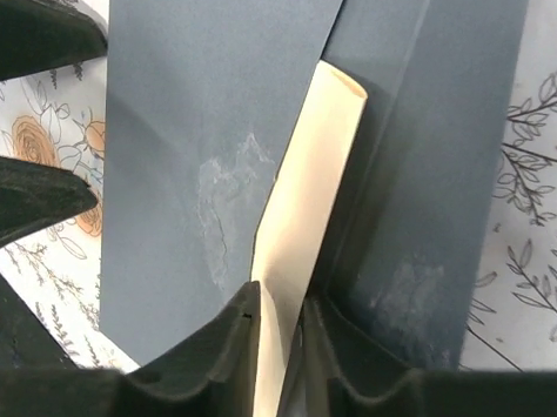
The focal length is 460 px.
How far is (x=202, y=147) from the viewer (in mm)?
159

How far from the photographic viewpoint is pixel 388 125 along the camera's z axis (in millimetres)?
119

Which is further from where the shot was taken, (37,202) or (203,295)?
(203,295)

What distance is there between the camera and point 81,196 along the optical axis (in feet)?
0.422

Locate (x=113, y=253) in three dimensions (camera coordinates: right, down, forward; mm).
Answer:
(-77, 21, 215)

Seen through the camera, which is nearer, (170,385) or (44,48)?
(170,385)

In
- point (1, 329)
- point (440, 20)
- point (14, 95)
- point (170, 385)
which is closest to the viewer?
point (170, 385)

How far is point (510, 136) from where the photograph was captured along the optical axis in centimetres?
10.5

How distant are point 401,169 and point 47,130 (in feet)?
0.559

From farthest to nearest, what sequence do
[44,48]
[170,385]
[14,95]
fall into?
[14,95] > [44,48] > [170,385]

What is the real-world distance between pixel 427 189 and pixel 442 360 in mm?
50

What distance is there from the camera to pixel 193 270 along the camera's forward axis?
0.183m

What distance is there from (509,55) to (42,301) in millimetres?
275

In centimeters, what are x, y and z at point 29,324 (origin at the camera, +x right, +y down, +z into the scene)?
(-16.4, 7.7, 30.1)

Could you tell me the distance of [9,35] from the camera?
6.46 inches

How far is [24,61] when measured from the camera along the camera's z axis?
173mm

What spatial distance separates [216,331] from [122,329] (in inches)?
5.95

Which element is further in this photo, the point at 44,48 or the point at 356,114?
the point at 44,48

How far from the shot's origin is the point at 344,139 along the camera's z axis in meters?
0.121

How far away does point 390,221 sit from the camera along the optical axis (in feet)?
0.412

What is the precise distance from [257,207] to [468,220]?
0.216ft

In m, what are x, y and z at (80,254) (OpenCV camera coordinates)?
(-0.100, 0.023, 0.233)

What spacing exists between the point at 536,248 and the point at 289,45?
0.082m
